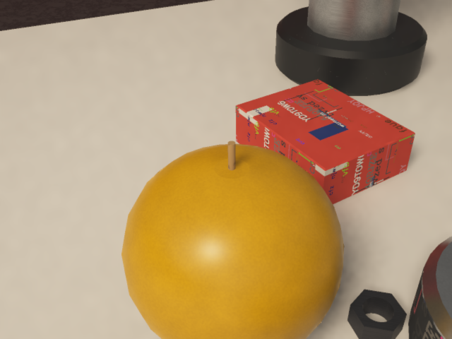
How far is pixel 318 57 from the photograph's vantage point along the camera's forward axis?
14.34 inches

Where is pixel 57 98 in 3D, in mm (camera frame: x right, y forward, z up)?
(-127, 380, 54)

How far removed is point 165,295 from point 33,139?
21.3 cm

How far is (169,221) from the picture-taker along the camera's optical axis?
161mm

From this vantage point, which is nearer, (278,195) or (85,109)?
(278,195)

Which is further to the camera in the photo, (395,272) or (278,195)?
(395,272)

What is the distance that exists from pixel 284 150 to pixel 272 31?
0.793 feet

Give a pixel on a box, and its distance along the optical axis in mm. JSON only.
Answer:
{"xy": [327, 136], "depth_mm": 279}

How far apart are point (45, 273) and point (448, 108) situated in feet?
0.942

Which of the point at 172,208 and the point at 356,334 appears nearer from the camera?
the point at 172,208

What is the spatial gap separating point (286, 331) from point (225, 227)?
40mm

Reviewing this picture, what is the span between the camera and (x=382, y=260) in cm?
24.0

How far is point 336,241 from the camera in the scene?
0.565ft

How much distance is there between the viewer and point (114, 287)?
0.750 feet

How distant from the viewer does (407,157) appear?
290mm

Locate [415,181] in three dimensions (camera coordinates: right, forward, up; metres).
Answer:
(0.109, 0.289, -0.007)

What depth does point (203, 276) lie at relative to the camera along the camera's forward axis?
15.3 centimetres

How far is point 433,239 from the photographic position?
25.0 cm
